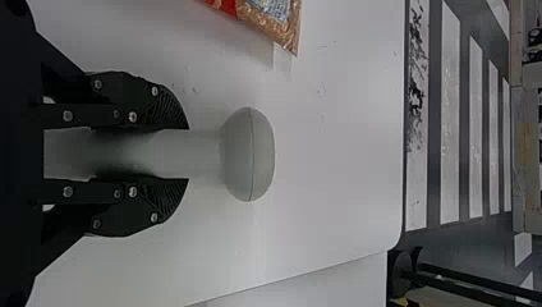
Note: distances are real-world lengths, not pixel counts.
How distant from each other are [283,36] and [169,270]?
226mm

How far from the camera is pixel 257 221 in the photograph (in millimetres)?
270

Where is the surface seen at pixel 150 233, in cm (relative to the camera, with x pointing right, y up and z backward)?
(-9.3, -6.1, -20.6)

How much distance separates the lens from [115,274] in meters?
0.19

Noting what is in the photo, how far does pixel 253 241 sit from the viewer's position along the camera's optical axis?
0.27 m

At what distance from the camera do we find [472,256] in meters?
3.24

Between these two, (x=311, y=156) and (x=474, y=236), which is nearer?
(x=311, y=156)

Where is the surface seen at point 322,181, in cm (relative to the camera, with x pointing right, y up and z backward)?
(5.7, -3.4, -33.4)

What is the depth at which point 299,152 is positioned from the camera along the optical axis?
1.015 ft

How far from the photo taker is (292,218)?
0.984 feet

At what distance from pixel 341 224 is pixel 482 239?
4.21 m

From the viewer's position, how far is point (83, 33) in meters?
0.18

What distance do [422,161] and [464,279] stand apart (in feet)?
3.04

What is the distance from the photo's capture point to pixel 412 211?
2206mm

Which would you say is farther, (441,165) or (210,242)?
(441,165)

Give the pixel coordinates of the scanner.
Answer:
[248,154]

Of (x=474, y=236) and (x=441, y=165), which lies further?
(x=474, y=236)

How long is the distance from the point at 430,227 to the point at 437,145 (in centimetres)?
76.2
